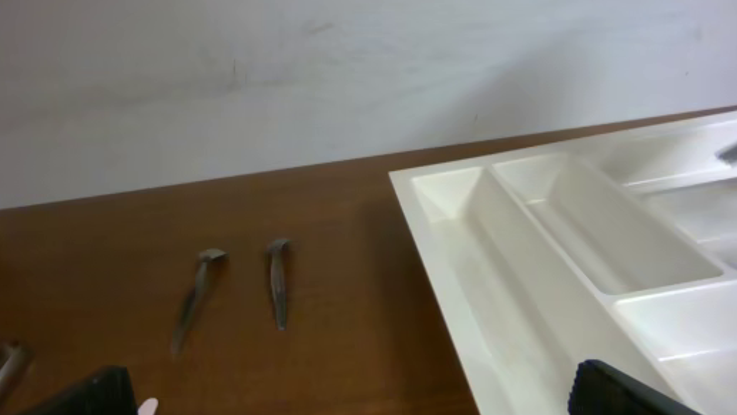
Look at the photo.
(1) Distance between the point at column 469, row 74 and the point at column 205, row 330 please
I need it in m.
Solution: Somewhere around 0.433 m.
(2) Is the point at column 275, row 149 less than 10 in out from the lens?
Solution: No
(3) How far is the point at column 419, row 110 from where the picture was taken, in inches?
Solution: Roughly 24.0 in.
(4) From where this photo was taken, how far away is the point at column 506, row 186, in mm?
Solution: Roughly 421 mm from the viewpoint.
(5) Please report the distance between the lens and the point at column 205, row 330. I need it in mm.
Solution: Roughly 367 mm from the viewpoint.
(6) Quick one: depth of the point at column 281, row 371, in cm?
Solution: The point at column 281, row 371 sits about 32.0 cm away.
